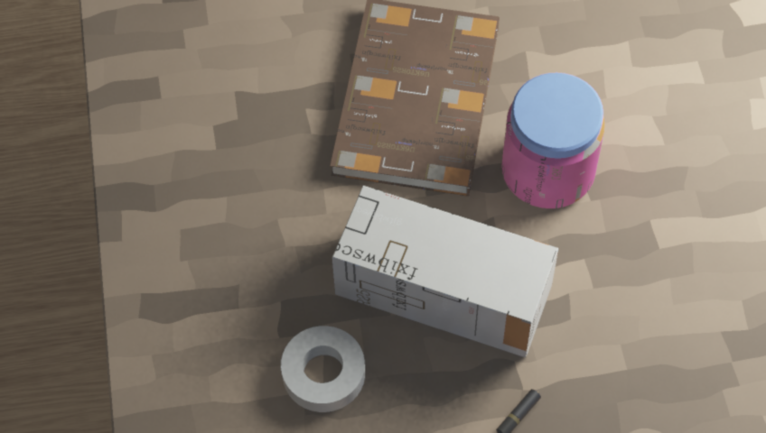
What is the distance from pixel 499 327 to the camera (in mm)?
1316

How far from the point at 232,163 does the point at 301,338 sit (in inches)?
7.13

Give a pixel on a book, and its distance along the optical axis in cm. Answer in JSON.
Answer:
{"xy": [415, 97], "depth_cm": 144.1}

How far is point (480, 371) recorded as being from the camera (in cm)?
134.4

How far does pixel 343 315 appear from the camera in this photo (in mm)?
1368

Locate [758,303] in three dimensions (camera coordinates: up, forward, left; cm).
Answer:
(-7.0, 136.8, -30.2)

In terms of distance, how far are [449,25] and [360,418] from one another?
1.190 feet

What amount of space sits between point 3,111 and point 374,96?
49.65 inches

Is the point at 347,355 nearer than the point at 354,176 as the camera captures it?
Yes

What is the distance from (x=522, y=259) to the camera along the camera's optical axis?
4.304 ft

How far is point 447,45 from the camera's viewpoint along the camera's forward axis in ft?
4.81

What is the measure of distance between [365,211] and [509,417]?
19.6 cm

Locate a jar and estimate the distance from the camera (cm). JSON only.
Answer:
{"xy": [553, 140], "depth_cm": 132.7}

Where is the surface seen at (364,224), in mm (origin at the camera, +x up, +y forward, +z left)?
(-6, 1328, 14)

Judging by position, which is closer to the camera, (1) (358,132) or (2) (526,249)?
(2) (526,249)

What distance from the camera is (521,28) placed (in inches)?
58.77

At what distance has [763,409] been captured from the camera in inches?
52.24

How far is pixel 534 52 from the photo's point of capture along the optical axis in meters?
1.48
